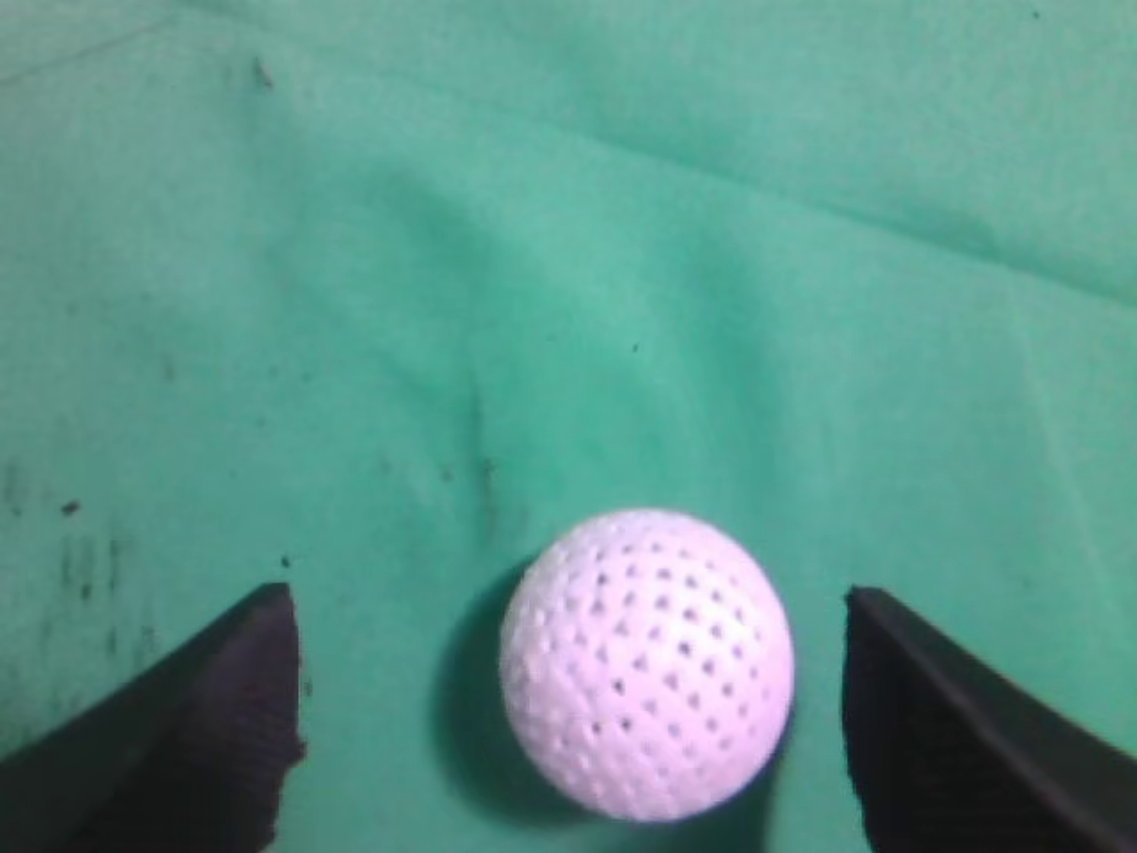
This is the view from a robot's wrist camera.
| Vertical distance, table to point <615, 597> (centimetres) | 3 |
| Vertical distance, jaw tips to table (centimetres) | 2 |
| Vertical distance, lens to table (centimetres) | 14 |
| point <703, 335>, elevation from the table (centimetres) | 0 |
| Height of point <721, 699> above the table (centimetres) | 3 |
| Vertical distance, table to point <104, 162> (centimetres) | 0 |
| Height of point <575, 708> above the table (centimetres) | 3 |
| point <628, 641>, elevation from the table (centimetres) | 4 |
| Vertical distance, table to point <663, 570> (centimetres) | 3 |
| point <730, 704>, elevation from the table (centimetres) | 3 |
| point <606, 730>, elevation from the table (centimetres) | 3 |
